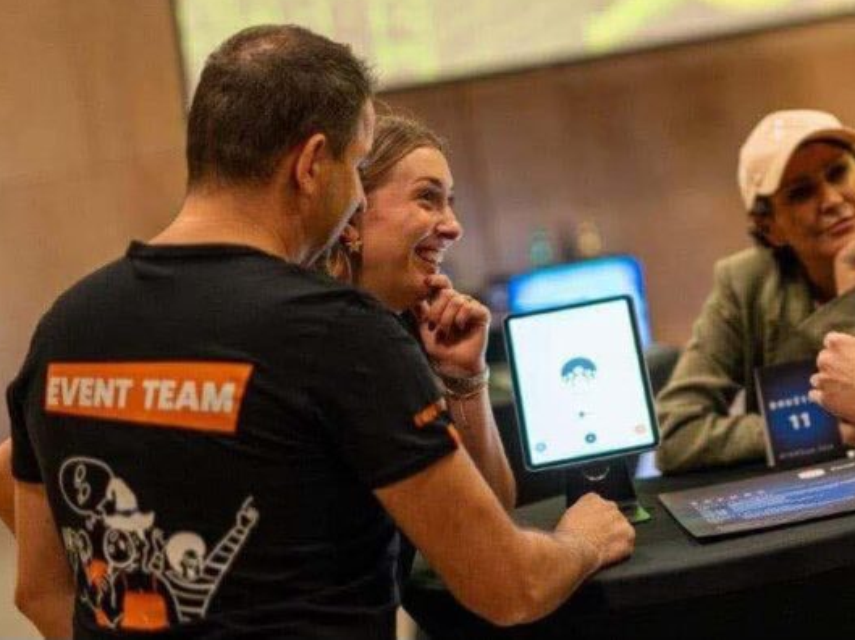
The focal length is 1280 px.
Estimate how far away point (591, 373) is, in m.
1.820
